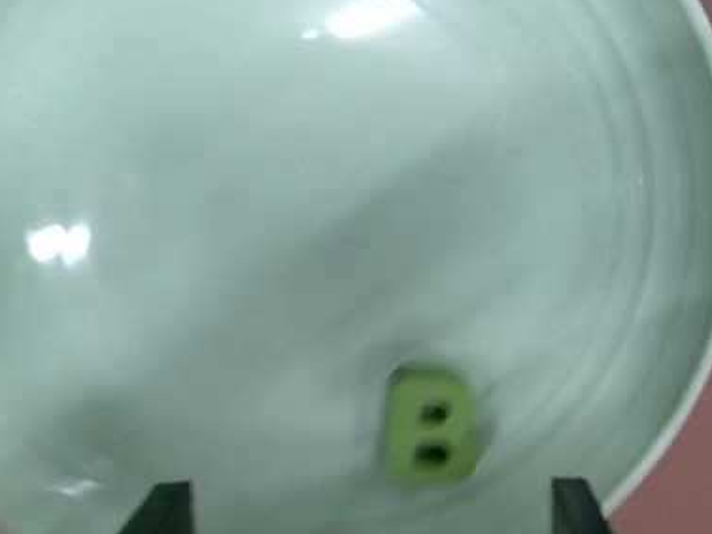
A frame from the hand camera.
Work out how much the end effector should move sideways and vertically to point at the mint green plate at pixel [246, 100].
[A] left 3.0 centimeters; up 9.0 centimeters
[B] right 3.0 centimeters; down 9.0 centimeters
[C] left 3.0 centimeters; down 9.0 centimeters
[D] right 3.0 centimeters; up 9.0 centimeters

A

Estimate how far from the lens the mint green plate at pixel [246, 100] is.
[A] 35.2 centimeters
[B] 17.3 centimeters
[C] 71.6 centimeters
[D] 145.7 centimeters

B

